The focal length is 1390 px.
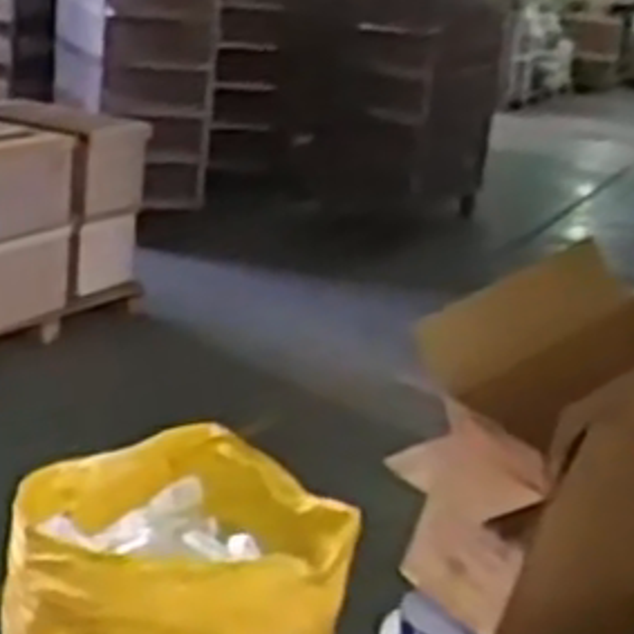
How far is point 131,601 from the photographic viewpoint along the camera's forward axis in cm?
132.8

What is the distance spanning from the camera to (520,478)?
2147 millimetres

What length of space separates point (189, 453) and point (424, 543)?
0.733m

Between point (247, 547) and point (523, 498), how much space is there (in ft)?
2.257

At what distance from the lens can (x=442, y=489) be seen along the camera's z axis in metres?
2.249

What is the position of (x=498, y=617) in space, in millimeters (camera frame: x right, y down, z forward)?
(290, 484, 2245)

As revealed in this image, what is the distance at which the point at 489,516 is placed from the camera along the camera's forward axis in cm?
219.2

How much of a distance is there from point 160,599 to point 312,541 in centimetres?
30.2

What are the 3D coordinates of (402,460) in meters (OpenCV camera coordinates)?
(0.141, 0.241, 2.328)

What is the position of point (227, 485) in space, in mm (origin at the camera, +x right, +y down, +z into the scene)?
(-110, 207, 1692)

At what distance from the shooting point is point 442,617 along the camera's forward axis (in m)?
2.298

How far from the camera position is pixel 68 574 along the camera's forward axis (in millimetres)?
1349

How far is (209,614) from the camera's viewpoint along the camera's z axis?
134.5cm

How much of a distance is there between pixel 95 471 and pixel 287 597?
373 millimetres

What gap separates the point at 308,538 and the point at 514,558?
2.179 feet

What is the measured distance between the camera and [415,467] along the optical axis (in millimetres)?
2309

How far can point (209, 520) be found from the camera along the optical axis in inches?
67.52

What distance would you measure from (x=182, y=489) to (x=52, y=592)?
1.197 feet
